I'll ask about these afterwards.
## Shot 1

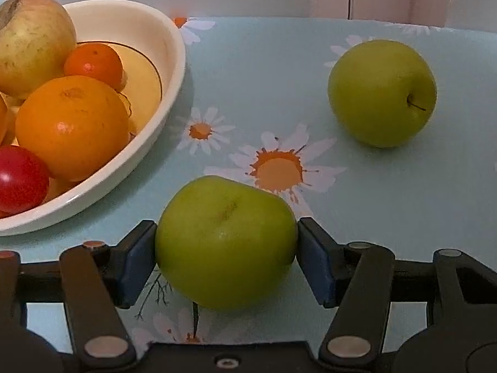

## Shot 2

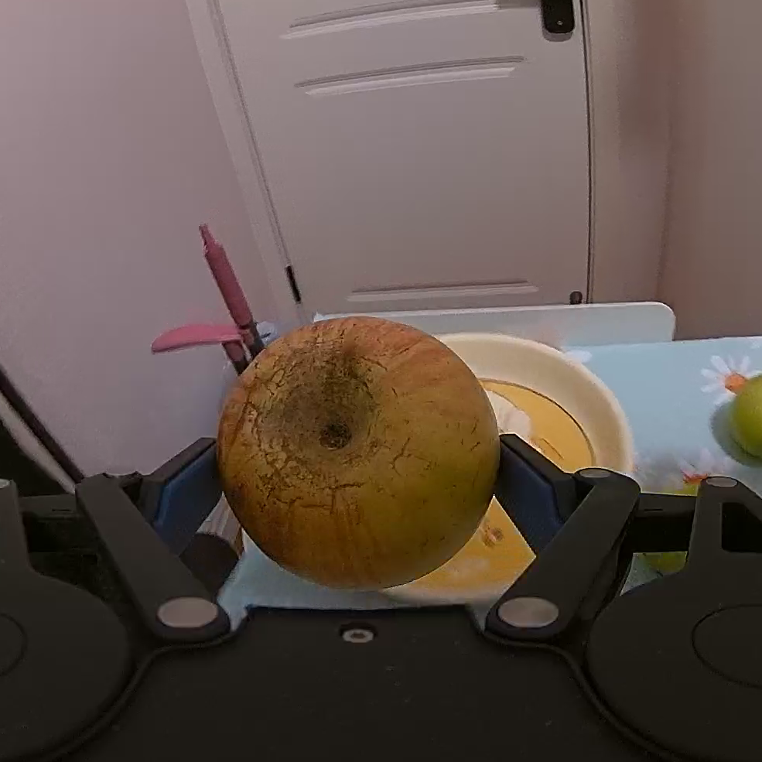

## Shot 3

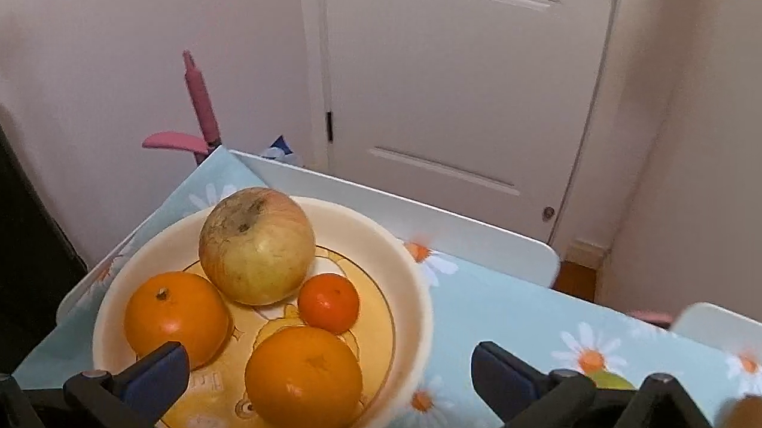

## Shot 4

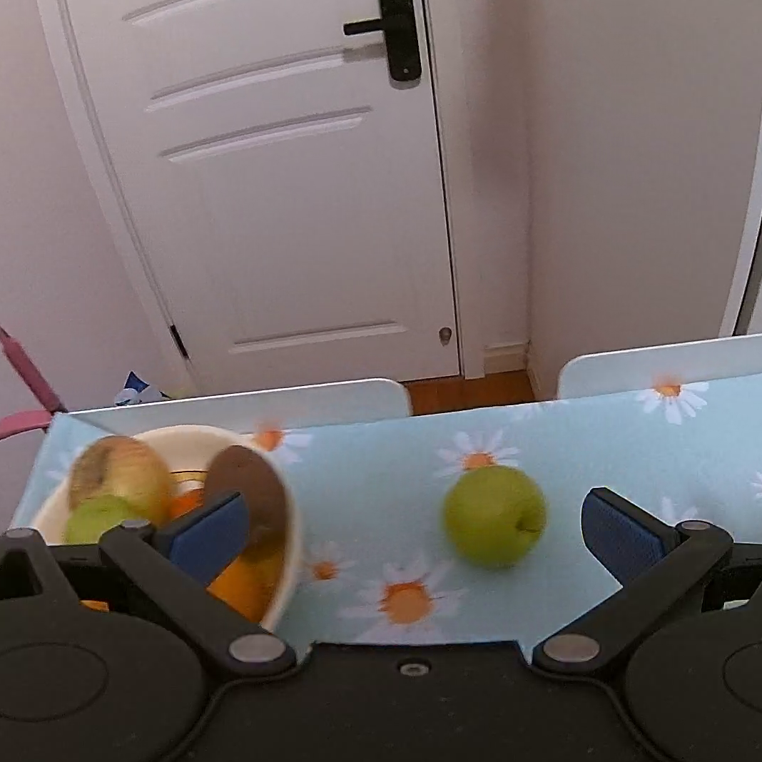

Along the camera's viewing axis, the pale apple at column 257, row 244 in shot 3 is 0.25 m out.
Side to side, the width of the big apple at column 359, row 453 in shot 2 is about 0.07 m.
